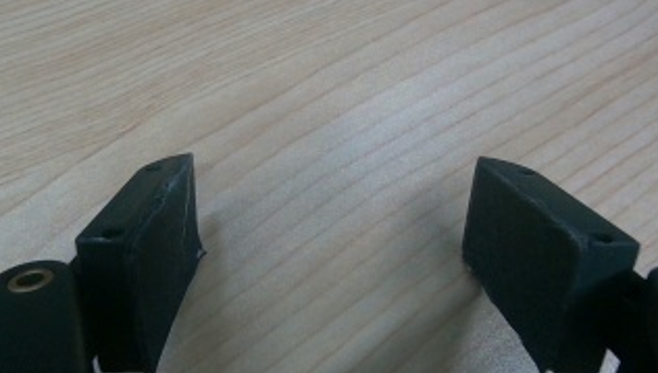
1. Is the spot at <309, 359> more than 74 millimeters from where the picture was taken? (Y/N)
Y
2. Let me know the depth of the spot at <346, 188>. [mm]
113 millimeters.
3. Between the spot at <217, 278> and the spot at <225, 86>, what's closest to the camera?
That's the spot at <217, 278>.
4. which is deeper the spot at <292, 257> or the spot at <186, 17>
It's the spot at <186, 17>.
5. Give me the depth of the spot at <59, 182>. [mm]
It's roughly 108 millimeters from the lens.
